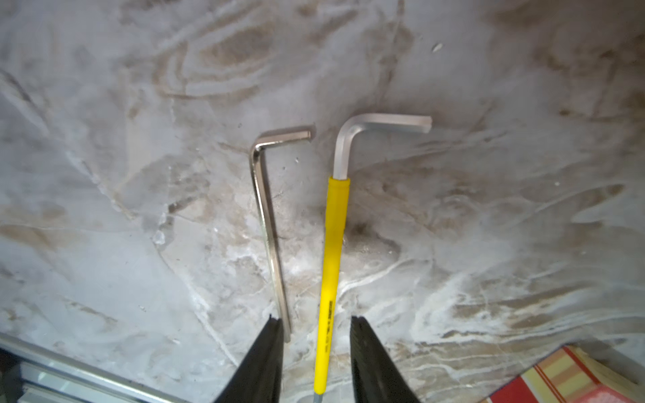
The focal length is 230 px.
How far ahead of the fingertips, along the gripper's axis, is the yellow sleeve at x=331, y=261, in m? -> about 0.023 metres
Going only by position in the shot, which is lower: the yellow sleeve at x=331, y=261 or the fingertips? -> the fingertips
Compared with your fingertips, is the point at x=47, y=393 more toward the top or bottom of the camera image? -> bottom
